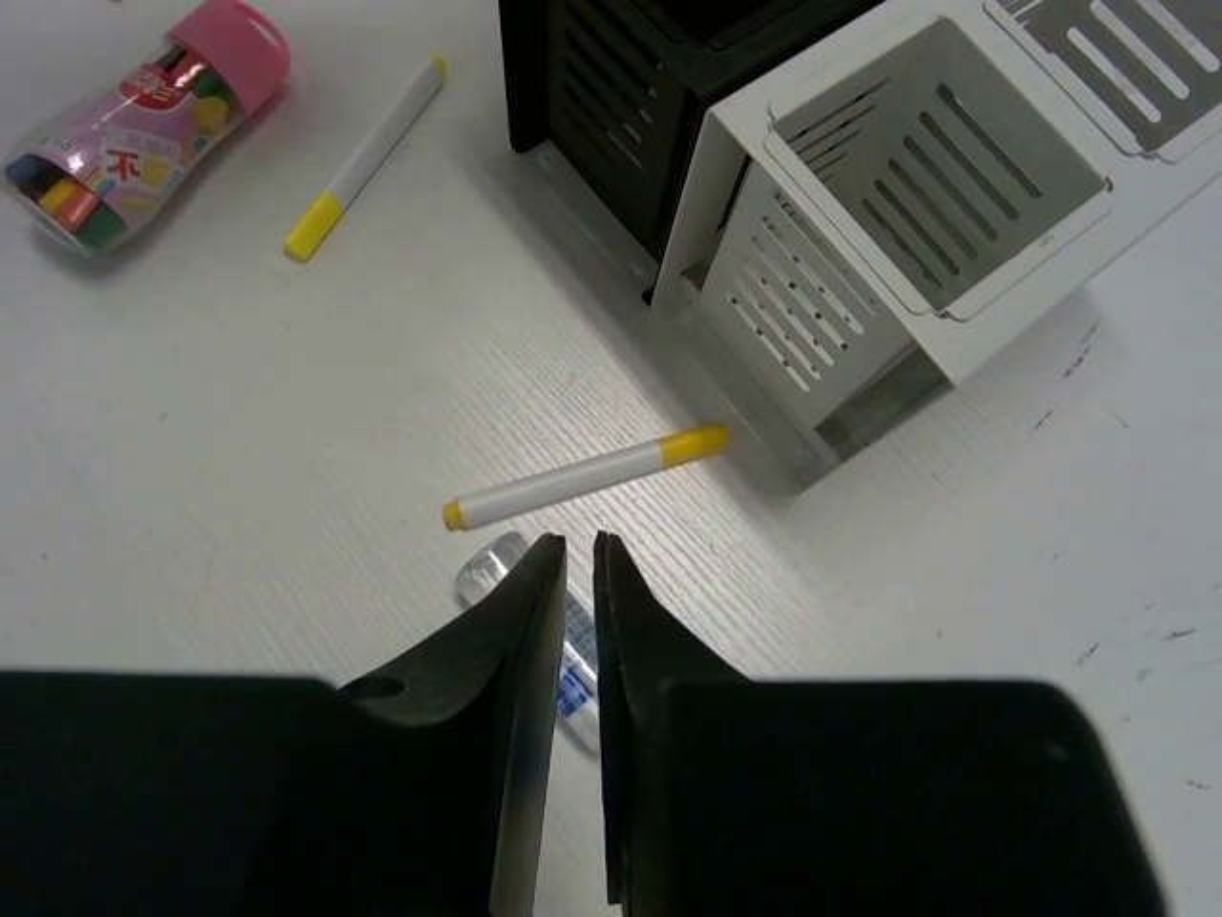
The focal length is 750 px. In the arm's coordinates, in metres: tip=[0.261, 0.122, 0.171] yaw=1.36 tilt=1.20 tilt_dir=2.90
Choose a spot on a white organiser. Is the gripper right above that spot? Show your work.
White organiser: pixel (917, 211)
Spot straight below the gripper: (562, 631)
Gap right in the image ~ 0.132 m
Gap up in the image ~ 0.157 m
Image right, in the arm's axes = (cos(yaw), sin(yaw)) = (cos(1.36), sin(1.36)) = (0.209, 0.978)
Image up, in the arm's axes = (-sin(yaw), cos(yaw)) = (-0.978, 0.209)
Move = gap right * image right + gap up * image up = 0.132 * (0.209, 0.978) + 0.157 * (-0.978, 0.209) = (-0.126, 0.162) m
Goal = tip + move = (0.261, 0.122) + (-0.126, 0.162) = (0.135, 0.284) m
Distance to move = sqrt((-0.126)**2 + 0.162**2) = 0.205 m
Lined up (within 0.02 m)? 0.205 >= 0.02, so no
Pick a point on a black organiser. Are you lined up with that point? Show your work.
Black organiser: pixel (611, 77)
Spot straight below the gripper: (562, 631)
Gap right in the image ~ 0.010 m
Gap up in the image ~ 0.186 m
Image right, in the arm's axes = (cos(yaw), sin(yaw)) = (cos(1.36), sin(1.36)) = (0.209, 0.978)
Image up, in the arm's axes = (-sin(yaw), cos(yaw)) = (-0.978, 0.209)
Move = gap right * image right + gap up * image up = 0.010 * (0.209, 0.978) + 0.186 * (-0.978, 0.209) = (-0.180, 0.049) m
Goal = tip + move = (0.261, 0.122) + (-0.180, 0.049) = (0.081, 0.171) m
Distance to move = sqrt((-0.180)**2 + 0.049**2) = 0.187 m
Lined up (within 0.02 m)? 0.187 >= 0.02, so no
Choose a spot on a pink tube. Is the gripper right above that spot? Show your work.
Pink tube: pixel (144, 119)
Spot straight below the gripper: (562, 631)
Gap right in the image ~ -0.181 m
Gap up in the image ~ 0.201 m
Image right, in the arm's axes = (cos(yaw), sin(yaw)) = (cos(1.36), sin(1.36)) = (0.209, 0.978)
Image up, in the arm's axes = (-sin(yaw), cos(yaw)) = (-0.978, 0.209)
Move = gap right * image right + gap up * image up = -0.181 * (0.209, 0.978) + 0.201 * (-0.978, 0.209) = (-0.234, -0.135) m
Goal = tip + move = (0.261, 0.122) + (-0.234, -0.135) = (0.027, -0.013) m
Distance to move = sqrt((-0.234)**2 + (-0.135)**2) = 0.270 m
Lined up (within 0.02 m)? 0.270 >= 0.02, so no
